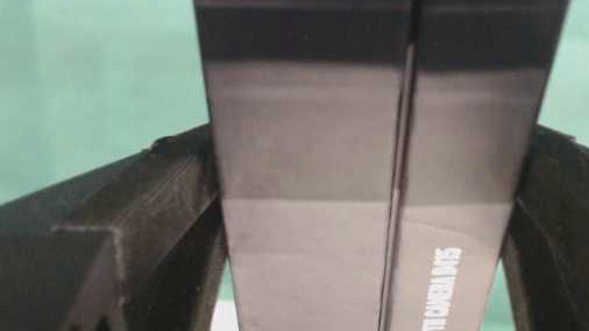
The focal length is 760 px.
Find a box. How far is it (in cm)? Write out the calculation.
Pixel: (380, 99)
Edge pixels: (206, 87), (545, 87)
Apparent span = 545 - 206 = 339 px
Physical span ≈ 5.0 cm
Depth = focal length · physical span / apparent span = 760 · 5.0 / 339 = 11.2 cm
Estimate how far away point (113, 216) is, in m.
0.10
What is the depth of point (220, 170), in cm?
12.4
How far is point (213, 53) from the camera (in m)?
0.10
